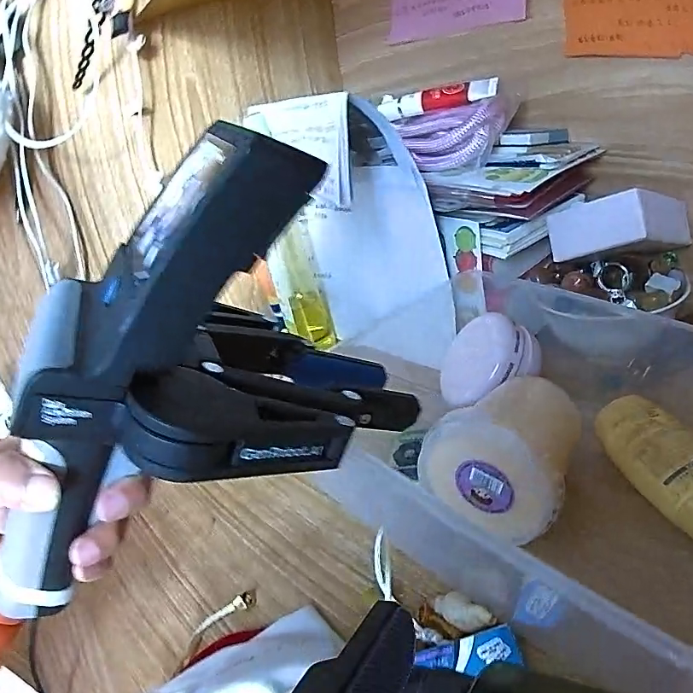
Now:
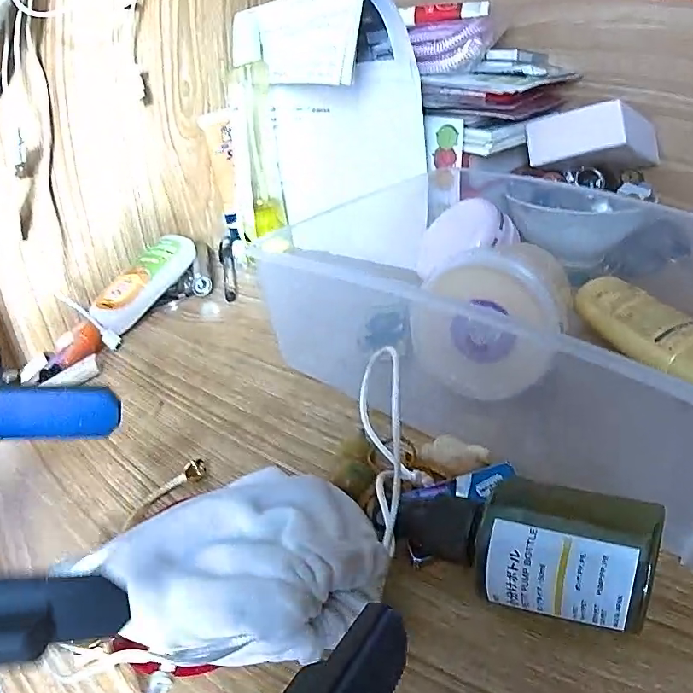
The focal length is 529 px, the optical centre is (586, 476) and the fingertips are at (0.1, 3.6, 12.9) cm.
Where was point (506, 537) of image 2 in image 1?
out of view
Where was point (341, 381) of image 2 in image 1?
[367, 517]
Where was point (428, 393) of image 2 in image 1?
[444, 535]
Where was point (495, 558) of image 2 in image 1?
out of view
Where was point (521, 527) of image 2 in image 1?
out of view
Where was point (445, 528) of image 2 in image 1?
out of view
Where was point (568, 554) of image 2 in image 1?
out of view
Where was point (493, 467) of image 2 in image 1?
[495, 629]
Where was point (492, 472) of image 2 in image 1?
[492, 635]
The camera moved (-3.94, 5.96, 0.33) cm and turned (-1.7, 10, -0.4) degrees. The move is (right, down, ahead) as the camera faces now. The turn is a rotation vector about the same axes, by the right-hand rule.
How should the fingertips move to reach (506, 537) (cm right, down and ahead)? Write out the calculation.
Match in image 1: out of view, so can't triangulate
Depth ≈ 14.6 cm
Right of the camera = (x − centre x) × depth ÷ focal length = (506 − 586) × 14.6 ÷ 529 = -2.2 cm
Down from the camera = (y − centre y) × depth ÷ focal length = (537 − 476) × 14.6 ÷ 529 = 1.7 cm
From the fingertips = (right, down, depth) − fingertips = (-2.2, 1.7, 14.6) − (0.1, 3.6, 12.9) = (-2.3, -1.9, 1.7) cm
Between the fingers? no
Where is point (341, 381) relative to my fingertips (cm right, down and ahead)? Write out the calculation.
Match in image 1: (367, 517)
Lens distortion: too large to triangulate
Depth ≈ 23.6 cm
Right of the camera ≈ -12.0 cm
Down from the camera ≈ -4.6 cm
From the fingertips = (right, down, depth) − fingertips = (-12.0, -4.6, 23.6) − (0.1, 3.6, 12.9) = (-12.1, -8.2, 10.7) cm
Between the fingers? no
